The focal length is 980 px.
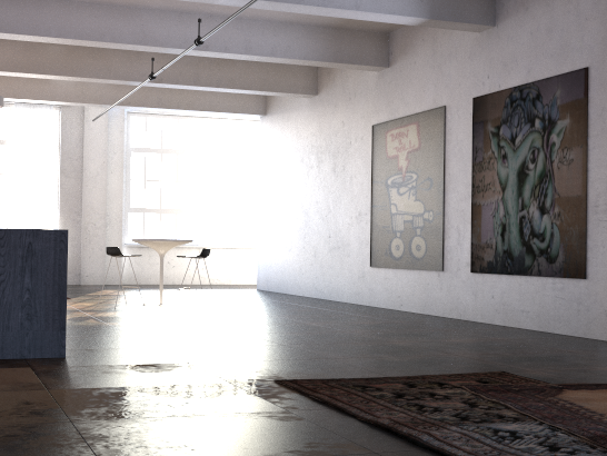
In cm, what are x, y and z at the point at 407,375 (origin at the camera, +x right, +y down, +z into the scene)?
(70, 99, 663)

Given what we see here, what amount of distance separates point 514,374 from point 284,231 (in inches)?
469

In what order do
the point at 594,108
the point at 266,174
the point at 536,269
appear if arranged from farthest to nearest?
the point at 266,174
the point at 536,269
the point at 594,108

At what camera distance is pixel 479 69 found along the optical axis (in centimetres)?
1176

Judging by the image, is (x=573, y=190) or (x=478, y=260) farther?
(x=478, y=260)

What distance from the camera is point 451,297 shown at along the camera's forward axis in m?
12.3

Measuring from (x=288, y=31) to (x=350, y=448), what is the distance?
10.2 meters

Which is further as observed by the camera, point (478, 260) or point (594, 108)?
point (478, 260)

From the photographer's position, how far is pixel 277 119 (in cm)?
1890

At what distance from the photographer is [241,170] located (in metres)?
22.5

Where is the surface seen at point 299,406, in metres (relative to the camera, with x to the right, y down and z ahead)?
(-0.02, 0.96, 5.27)

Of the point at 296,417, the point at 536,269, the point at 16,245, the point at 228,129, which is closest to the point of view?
the point at 296,417

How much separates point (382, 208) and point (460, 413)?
934 cm

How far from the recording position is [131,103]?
18.7 metres

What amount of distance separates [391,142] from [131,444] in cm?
1022

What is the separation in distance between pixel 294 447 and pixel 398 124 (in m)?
10.0

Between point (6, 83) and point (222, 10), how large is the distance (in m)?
6.48

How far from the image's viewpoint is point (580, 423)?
15.4 feet

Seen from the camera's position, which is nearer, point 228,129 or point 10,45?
point 10,45

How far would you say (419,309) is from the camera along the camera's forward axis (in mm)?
13105

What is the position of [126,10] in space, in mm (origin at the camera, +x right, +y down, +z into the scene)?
(-2310, -2830, 12890)

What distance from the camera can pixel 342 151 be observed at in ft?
51.7

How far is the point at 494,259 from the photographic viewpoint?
11343 mm
